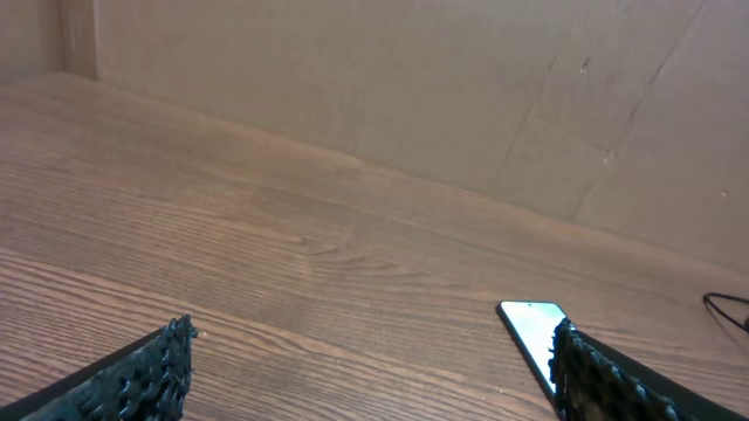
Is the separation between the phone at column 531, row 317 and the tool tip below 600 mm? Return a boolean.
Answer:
True
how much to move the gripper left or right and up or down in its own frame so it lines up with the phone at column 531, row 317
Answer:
157 mm to the right, 190 mm down
